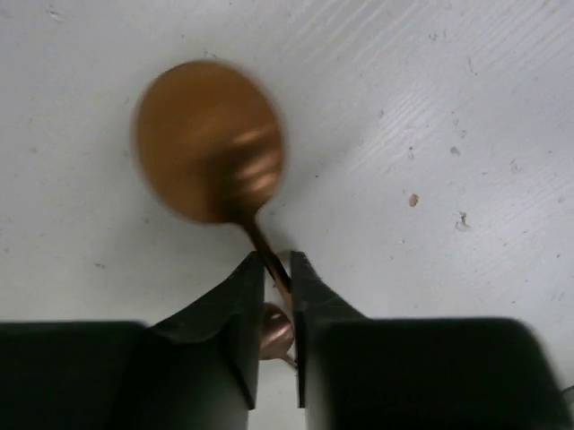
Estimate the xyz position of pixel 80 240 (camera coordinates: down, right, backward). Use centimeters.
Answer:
(0.8, -8.0, -13.4)

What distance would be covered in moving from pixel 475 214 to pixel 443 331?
0.134 metres

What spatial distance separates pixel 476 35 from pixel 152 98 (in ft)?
0.345

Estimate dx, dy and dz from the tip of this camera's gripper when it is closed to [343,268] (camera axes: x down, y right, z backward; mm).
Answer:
(5, 30, -7)

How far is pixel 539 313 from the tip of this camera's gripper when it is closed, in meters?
0.153

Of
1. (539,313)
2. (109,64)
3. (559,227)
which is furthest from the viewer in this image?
(539,313)

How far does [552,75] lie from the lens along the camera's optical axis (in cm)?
12.1

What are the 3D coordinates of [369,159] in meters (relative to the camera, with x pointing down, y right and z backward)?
(-0.022, 0.030, -0.130)

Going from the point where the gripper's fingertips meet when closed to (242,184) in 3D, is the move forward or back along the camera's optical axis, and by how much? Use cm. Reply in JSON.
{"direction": "back", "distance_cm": 2.8}

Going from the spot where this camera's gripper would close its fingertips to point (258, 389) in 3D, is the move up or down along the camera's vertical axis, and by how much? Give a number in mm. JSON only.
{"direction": "down", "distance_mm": 79}

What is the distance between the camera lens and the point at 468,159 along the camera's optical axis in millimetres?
135

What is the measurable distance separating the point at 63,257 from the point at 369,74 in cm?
13.3

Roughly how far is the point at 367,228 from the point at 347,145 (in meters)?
0.038

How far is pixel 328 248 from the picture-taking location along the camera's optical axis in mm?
150

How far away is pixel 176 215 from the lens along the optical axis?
13.3cm

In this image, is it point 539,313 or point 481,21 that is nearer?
point 481,21

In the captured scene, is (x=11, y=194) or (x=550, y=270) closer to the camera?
(x=11, y=194)

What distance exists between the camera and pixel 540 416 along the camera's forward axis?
2.9 centimetres

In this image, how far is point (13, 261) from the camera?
5.31 inches

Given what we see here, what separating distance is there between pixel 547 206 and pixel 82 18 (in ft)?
0.611

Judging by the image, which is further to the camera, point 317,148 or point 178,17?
point 317,148

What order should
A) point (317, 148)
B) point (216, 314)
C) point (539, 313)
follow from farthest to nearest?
point (539, 313) → point (317, 148) → point (216, 314)

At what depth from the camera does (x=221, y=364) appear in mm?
60

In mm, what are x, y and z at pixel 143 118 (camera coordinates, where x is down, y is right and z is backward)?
(-32, -47, -111)

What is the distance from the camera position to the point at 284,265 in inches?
5.98

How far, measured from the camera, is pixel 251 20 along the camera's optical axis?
4.02 inches

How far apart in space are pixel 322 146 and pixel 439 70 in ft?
0.150
